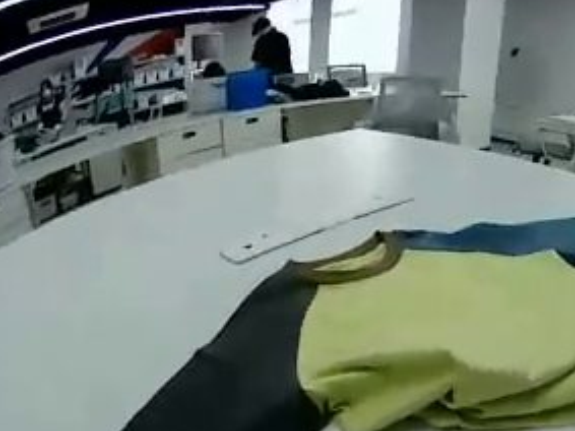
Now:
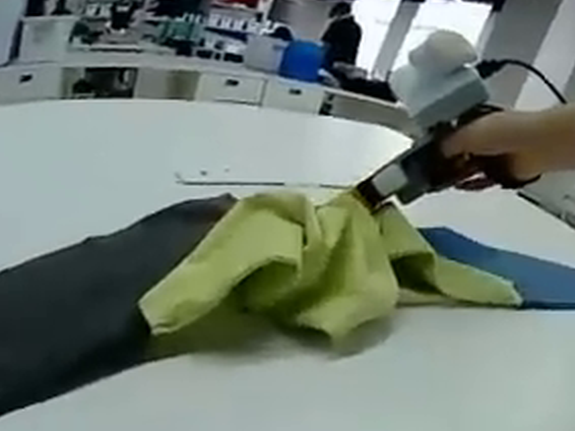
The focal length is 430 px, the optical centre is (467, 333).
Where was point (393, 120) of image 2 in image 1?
[351, 114]
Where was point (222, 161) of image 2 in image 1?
[257, 229]
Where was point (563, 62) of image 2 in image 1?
[493, 3]
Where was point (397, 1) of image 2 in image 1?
out of view
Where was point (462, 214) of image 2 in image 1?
[479, 199]
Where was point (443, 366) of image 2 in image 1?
hidden
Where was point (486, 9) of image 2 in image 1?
out of view
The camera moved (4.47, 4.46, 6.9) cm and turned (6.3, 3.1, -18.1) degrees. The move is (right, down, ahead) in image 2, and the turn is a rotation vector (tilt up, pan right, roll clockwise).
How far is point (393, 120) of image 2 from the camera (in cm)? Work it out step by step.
Same point in image 1: (351, 114)
Lens distortion: too large to triangulate
Estimated depth ≈ 270.4 cm
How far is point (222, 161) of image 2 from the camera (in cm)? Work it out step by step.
Same point in image 1: (257, 229)
Lens distortion: too large to triangulate
Estimated depth ≈ 44.1 cm
